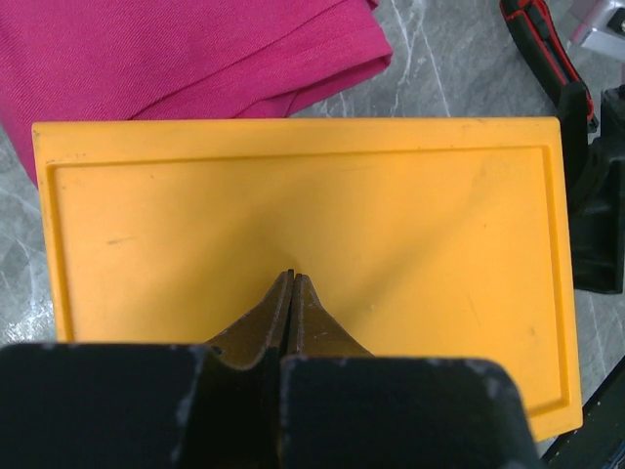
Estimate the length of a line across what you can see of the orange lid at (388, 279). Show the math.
Actual span ≈ 23.1 cm
Edge pixels: (51, 281), (570, 279)
Span in the image = √((570 - 51)² + (281 - 279)²) = 519 px
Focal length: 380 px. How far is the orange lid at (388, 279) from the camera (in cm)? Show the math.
Distance = focal length · actual span / span in the image = 380 · 23.1 / 519 = 16.9 cm
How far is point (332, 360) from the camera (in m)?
0.03
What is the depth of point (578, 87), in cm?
24.4
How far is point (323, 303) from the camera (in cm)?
15.9
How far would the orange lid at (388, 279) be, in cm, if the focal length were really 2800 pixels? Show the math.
Distance = focal length · actual span / span in the image = 2800 · 23.1 / 519 = 124.6 cm
